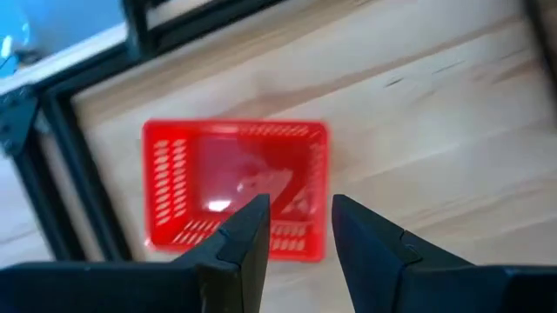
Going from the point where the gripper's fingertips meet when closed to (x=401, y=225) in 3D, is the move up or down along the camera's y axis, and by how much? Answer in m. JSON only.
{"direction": "down", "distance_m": 0.046}

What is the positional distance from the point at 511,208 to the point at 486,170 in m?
0.04

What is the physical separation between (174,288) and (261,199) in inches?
2.54

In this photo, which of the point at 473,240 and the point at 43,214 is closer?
the point at 473,240

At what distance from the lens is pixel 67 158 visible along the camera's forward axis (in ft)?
1.00

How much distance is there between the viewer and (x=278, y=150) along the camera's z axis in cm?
28.1

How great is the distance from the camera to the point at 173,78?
0.943 ft

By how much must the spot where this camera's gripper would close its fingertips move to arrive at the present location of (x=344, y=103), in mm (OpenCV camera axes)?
(51, -72, 160)

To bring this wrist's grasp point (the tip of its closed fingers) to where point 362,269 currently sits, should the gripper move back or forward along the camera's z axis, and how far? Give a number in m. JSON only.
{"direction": "back", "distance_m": 0.031}

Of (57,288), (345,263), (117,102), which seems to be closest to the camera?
(57,288)

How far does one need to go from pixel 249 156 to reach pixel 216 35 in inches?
4.91

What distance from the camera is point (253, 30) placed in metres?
0.27

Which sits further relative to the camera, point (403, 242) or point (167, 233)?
point (167, 233)

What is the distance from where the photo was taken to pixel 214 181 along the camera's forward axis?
0.29 metres

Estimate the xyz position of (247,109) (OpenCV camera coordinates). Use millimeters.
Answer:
(-33, -50, 281)

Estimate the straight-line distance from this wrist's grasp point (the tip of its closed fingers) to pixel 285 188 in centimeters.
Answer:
17.6

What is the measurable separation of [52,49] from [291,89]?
0.26 meters

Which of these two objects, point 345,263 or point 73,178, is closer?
point 345,263

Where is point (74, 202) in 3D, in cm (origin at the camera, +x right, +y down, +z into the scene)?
(-23.2, 4.8, 31.5)

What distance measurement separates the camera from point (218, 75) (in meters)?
0.28

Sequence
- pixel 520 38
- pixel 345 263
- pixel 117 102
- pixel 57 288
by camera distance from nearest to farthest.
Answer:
1. pixel 57 288
2. pixel 345 263
3. pixel 520 38
4. pixel 117 102

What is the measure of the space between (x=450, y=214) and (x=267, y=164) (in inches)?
7.17

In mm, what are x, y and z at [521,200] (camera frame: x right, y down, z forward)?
(224, 38, 258)

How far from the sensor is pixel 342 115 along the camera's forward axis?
270 millimetres

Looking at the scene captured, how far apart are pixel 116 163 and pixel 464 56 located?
0.36m

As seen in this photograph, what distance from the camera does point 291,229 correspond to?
28.0 cm

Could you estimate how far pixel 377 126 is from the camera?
268 mm
